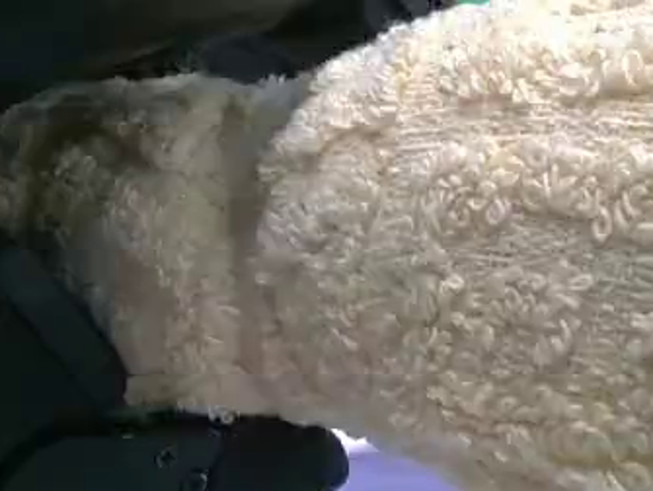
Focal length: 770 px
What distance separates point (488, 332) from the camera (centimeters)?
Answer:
7.8
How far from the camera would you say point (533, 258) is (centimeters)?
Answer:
7.5
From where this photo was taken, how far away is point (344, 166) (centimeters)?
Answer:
8.7
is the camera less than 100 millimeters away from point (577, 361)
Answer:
Yep
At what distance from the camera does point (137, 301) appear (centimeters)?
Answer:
9.3
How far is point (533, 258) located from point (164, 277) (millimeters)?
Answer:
42
